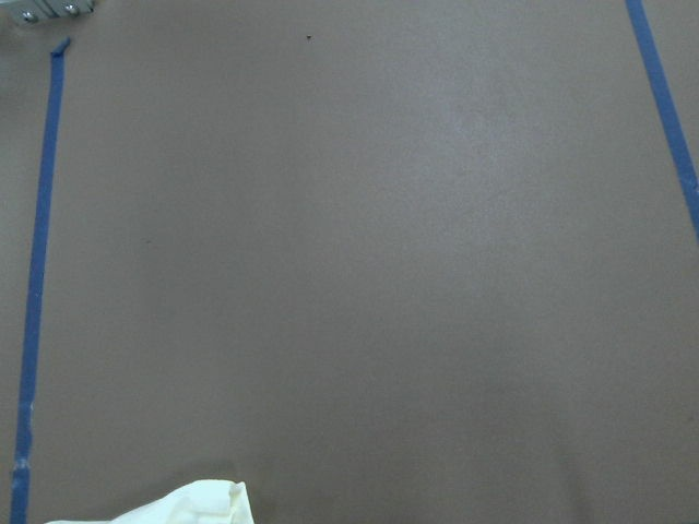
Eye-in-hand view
Give the depth of pixel (358,370) relative to the camera. Reply in plain English.
Answer:
I'd estimate 0.283 metres.
Estimate the camera's range to pixel (679,341). Reply in plain English.
Answer:
Roughly 0.269 metres from the viewpoint.
Range to pixel (172,179)? Reply in plain English.
Answer:
It's roughly 0.332 metres from the lens.
Need to know the nearer one: pixel (474,54) or pixel (178,474). Reply in plain English.
Answer:
The nearer one is pixel (178,474).
